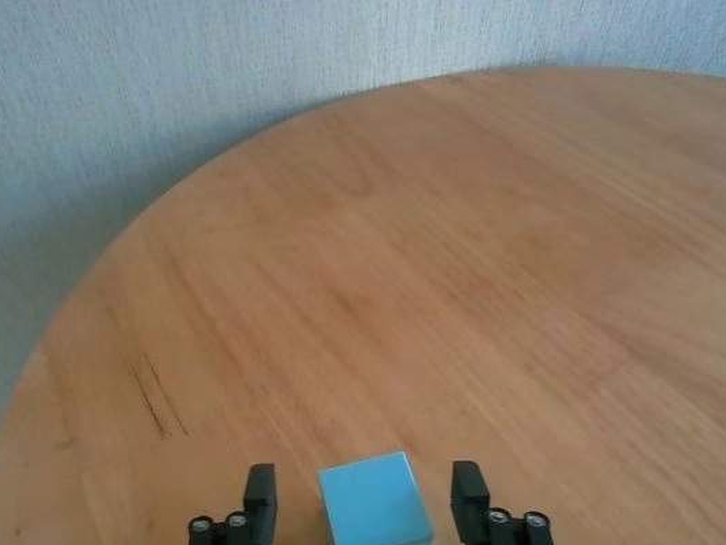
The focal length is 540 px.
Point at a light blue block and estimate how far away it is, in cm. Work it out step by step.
Position in the image: (381, 529)
Opposite edges: (330, 528), (424, 508)
Apparent span = √((424 - 330)² + (528 - 508)²) = 96 px
Physical span ≈ 3.0 cm
Depth = focal length × physical span / apparent span = 540 × 3.0 / 96 = 16.9 cm
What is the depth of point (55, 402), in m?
0.237
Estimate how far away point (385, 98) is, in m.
0.402
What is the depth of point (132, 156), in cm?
40.1
